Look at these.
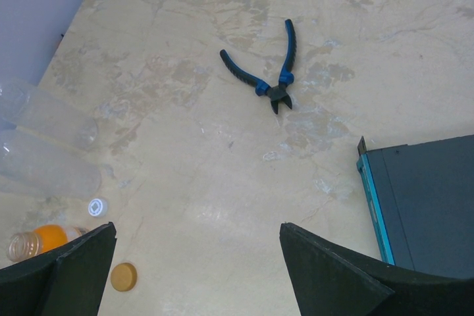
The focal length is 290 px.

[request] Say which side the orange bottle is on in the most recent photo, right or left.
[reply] left
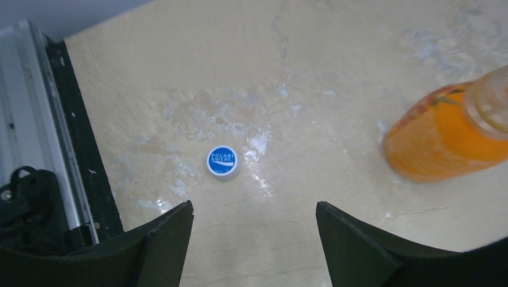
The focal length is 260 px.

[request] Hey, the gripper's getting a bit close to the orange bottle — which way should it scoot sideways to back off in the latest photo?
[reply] left
